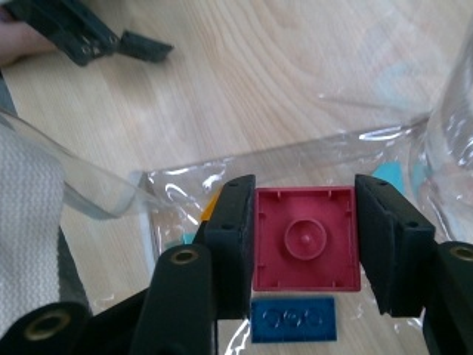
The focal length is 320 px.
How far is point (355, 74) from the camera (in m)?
0.27
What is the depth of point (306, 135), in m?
0.27
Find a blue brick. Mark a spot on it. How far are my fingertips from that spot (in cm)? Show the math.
Where the fingertips would meet: at (302, 196), depth: about 11.2 cm
Blue brick: at (294, 318), depth: about 24.2 cm
Forward = object depth - fingertip depth = 24.2 - 11.2 = 13.0 cm
Right of the fingertips: about 0.4 cm
Down from the fingertips: about 10.0 cm
Straight-line distance = sqrt(forward^2 + right^2 + down^2) = sqrt(13.0^2 + 0.4^2 + 10.0^2) = 16.4 cm
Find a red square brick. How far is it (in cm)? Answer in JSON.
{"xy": [305, 238], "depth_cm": 9.2}
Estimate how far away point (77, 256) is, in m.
0.26
